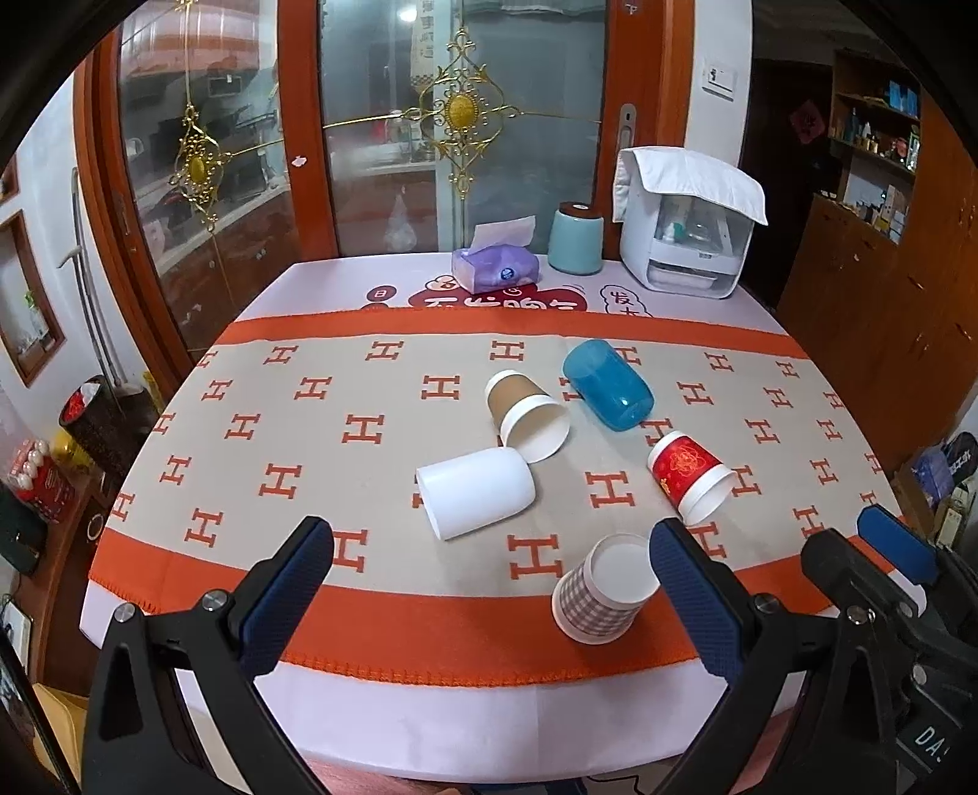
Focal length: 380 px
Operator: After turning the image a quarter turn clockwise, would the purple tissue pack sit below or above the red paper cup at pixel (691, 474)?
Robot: above
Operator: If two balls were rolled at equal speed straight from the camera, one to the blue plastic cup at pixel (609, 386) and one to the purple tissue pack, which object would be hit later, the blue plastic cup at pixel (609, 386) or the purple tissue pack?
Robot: the purple tissue pack
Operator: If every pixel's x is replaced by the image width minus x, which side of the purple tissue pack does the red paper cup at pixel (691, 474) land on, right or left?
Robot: left
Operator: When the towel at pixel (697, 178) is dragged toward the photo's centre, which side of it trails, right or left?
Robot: right
